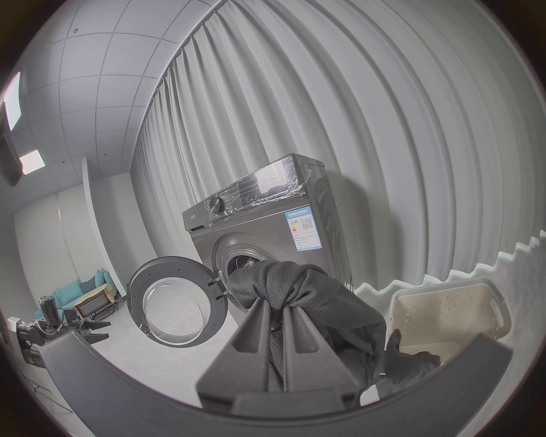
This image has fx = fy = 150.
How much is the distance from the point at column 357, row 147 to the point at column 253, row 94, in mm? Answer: roughly 715 millimetres
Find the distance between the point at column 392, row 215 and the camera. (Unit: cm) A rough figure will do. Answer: roughly 68 centimetres
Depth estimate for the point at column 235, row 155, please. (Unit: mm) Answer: roughly 1054 millimetres
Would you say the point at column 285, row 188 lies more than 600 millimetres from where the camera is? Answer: no
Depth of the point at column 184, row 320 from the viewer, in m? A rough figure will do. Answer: roughly 0.52 metres
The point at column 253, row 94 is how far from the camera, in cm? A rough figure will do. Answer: roughly 77 centimetres
